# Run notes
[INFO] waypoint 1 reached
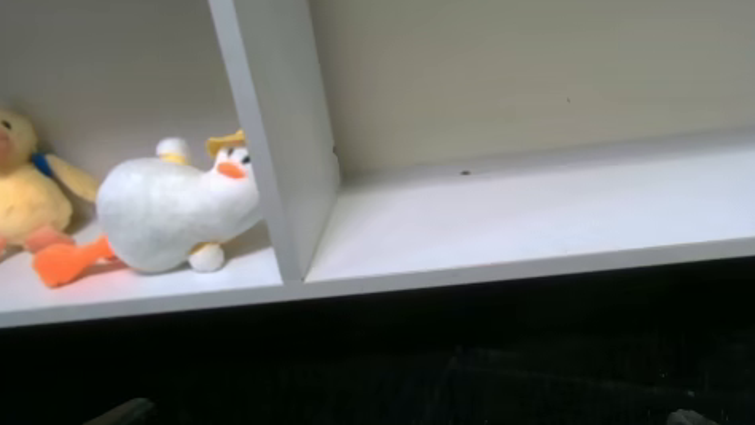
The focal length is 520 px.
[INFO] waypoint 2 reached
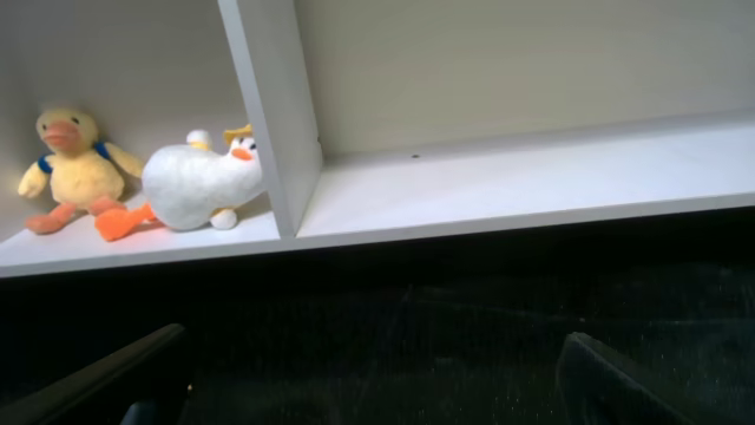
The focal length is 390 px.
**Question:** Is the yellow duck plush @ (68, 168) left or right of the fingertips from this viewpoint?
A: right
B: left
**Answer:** B

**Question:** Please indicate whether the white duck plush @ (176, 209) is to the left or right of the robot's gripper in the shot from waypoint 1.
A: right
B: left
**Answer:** B

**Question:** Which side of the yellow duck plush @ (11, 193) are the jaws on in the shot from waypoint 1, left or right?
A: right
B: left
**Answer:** A

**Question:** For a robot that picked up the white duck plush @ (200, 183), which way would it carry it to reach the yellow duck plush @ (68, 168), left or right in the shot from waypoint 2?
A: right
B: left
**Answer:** B

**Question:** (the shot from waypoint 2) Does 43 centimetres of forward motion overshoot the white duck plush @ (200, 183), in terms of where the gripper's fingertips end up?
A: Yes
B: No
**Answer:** A

